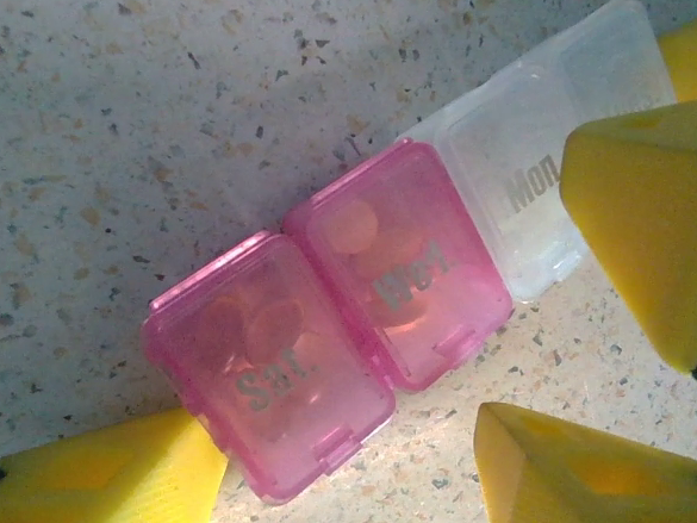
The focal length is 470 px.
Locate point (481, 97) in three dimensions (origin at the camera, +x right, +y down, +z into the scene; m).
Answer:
(0.024, -0.029, 0.082)

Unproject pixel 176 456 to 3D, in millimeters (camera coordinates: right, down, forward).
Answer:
(-27, 30, 72)

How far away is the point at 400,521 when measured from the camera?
0.367ft

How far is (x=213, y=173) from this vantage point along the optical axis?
88mm

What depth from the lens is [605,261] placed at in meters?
0.078

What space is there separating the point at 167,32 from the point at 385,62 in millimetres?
44

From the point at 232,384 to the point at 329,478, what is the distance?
0.046 metres

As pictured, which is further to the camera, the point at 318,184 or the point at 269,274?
the point at 318,184

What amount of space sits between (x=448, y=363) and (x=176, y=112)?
68 millimetres

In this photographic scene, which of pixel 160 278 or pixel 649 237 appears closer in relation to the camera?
pixel 649 237

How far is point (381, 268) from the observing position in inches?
3.06

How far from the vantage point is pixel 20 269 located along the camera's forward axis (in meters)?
0.078

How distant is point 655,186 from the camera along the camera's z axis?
6.3cm

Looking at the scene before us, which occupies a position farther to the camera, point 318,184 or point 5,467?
point 318,184

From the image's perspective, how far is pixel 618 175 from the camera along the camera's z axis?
7.0cm

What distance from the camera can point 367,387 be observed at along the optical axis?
0.262 feet

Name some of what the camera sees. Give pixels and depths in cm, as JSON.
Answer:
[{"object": "pill box", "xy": [352, 328], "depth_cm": 7.9}]

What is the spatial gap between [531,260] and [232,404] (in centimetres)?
6.1
